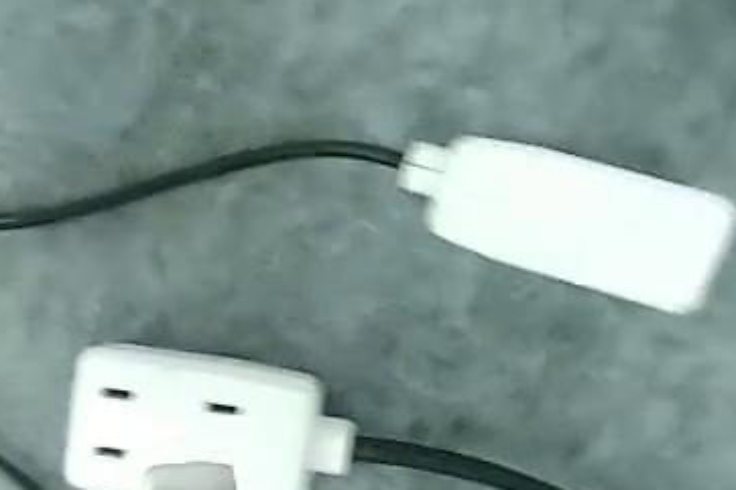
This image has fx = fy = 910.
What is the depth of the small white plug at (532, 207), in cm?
16.2
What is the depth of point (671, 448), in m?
0.19
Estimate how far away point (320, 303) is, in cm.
19.8
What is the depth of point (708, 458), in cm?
18.5
